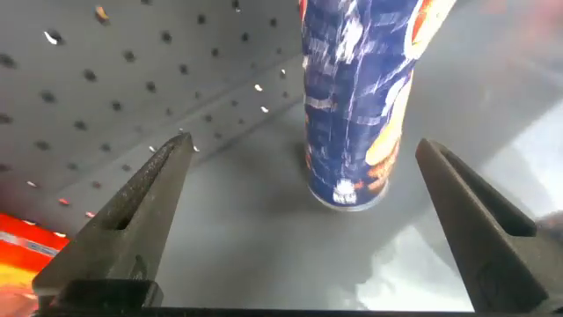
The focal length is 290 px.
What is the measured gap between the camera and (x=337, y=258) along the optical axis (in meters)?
0.206

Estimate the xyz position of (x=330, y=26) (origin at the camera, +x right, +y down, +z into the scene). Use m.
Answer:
(0.020, -0.057, 0.122)

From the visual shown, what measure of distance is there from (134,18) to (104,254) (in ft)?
0.458

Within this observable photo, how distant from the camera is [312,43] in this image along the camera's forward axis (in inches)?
5.32

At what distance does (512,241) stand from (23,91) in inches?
8.65

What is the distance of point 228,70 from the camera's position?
21.9cm

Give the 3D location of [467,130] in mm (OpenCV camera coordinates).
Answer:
(162, -27, 253)

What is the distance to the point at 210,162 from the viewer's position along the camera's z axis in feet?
0.862

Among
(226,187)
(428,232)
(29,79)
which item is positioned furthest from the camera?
(226,187)

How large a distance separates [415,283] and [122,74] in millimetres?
230

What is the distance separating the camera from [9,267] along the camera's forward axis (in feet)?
0.546

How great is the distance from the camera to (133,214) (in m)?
0.085

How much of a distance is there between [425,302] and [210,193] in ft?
0.578

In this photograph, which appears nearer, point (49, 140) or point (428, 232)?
point (49, 140)

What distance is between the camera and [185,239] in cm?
22.6

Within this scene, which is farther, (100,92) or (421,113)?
(421,113)

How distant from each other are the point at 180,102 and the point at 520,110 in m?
0.294

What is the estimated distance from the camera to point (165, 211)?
0.101 m

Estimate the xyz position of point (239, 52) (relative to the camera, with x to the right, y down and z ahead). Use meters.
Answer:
(-0.032, -0.081, 0.213)

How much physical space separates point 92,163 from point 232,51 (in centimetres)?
12.8

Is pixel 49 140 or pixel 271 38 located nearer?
pixel 49 140

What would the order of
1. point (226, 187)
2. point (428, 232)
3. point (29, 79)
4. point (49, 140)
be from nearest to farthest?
point (29, 79) < point (49, 140) < point (428, 232) < point (226, 187)

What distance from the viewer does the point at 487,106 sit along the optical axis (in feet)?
0.872
